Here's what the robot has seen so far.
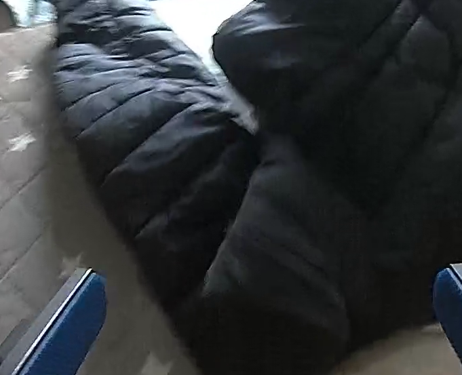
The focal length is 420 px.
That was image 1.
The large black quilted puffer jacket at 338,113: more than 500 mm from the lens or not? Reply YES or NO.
NO

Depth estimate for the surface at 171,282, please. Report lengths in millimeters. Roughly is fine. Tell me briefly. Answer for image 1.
266 mm, roughly.

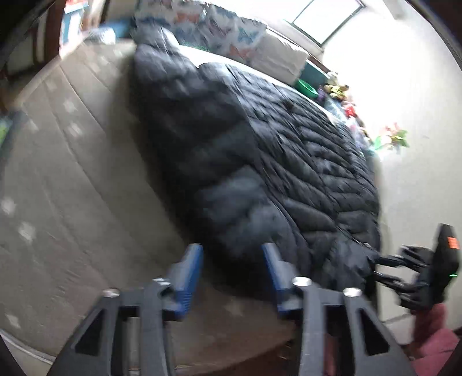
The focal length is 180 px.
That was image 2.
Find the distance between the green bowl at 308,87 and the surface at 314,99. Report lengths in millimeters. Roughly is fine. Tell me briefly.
Just about 219 mm.

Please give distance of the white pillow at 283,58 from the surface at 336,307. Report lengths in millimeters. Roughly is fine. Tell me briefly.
Estimated: 2360 mm.

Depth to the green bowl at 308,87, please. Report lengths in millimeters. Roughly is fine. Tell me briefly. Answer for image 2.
1892 mm or so.

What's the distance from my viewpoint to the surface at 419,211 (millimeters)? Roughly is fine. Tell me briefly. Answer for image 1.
That's 226 mm.

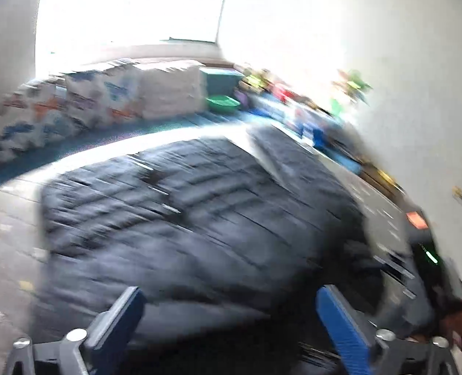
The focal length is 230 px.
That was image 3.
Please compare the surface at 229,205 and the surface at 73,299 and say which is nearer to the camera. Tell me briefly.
The surface at 73,299 is nearer the lens.

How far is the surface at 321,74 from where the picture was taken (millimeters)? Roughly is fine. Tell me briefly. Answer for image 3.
I'd estimate 1821 mm.

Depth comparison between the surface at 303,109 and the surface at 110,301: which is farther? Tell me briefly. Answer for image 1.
The more distant is the surface at 110,301.

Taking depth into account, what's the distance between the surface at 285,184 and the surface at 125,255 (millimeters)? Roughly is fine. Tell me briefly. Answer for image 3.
Around 343 mm.

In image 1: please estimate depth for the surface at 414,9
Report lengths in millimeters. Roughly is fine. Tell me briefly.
Estimated at 252 mm.

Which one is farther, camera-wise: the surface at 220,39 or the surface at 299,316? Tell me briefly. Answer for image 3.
Probably the surface at 220,39.

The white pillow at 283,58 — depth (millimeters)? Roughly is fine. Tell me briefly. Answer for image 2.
About 1535 mm.

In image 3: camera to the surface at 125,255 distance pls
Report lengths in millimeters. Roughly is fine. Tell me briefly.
It's about 261 mm away.

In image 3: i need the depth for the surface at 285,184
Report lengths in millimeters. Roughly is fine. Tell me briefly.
Looks like 467 mm.

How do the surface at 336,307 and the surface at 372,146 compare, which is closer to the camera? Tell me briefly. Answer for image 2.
The surface at 336,307 sits closer.

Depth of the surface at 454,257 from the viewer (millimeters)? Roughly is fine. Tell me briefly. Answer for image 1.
The camera is 228 mm from the surface at 454,257.

